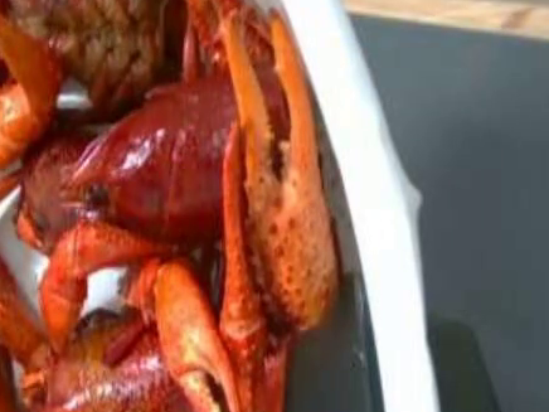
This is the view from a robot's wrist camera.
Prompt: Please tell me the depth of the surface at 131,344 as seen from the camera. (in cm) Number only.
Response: 15.8

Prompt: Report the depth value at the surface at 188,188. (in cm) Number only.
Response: 14.7

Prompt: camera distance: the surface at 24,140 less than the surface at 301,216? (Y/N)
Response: N

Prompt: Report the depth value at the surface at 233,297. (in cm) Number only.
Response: 12.9

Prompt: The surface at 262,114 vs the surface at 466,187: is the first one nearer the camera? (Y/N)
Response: Y

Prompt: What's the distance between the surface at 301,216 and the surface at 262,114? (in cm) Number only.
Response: 1.8

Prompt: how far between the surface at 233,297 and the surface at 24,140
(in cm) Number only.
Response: 8.0

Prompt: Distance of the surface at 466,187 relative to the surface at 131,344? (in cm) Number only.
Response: 21.3

